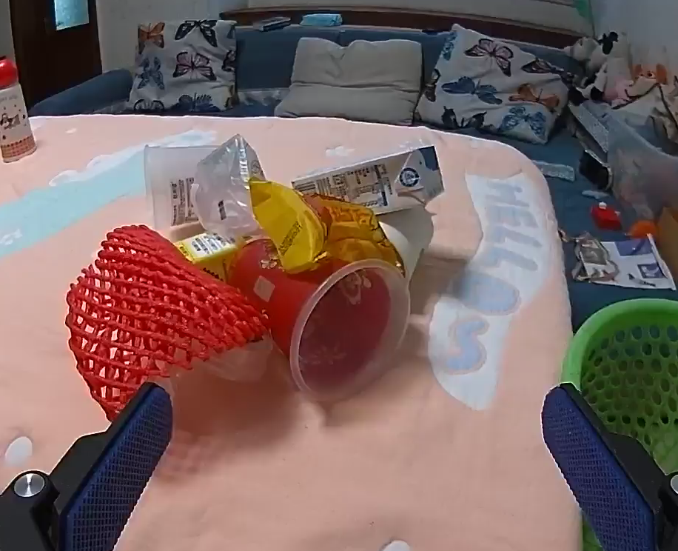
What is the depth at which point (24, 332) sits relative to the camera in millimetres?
320

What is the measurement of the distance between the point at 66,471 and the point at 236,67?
2263 millimetres

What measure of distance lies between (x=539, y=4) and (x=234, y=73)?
1769 mm

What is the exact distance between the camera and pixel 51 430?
0.245 m

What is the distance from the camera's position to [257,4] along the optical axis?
8.168 feet

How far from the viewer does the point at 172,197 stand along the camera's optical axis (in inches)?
16.10

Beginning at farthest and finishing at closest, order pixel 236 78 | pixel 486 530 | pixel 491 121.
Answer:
pixel 236 78 → pixel 491 121 → pixel 486 530

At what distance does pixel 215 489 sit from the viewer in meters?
0.225

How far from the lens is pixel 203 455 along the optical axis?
0.796 ft

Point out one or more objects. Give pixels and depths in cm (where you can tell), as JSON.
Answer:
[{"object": "milk carton", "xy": [377, 181], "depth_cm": 33.2}, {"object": "red-capped bottle", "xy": [10, 114], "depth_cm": 63.2}, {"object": "pink-covered table", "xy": [280, 484], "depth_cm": 23.0}, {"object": "clear lid", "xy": [347, 321]}, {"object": "clear tipped cup", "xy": [173, 192]}, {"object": "red foam net", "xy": [155, 314]}]

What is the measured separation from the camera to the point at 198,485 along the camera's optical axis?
22.6cm

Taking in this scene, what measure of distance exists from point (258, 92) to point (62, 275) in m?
1.895

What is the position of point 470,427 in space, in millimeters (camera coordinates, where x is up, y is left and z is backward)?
(-94, -79, -260)

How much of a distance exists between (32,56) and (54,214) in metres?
3.026

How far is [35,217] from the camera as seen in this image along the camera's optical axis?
49.2cm

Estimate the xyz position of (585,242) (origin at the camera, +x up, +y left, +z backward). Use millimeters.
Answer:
(76, -601, -998)

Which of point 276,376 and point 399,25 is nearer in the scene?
point 276,376

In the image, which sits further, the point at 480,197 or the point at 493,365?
the point at 480,197
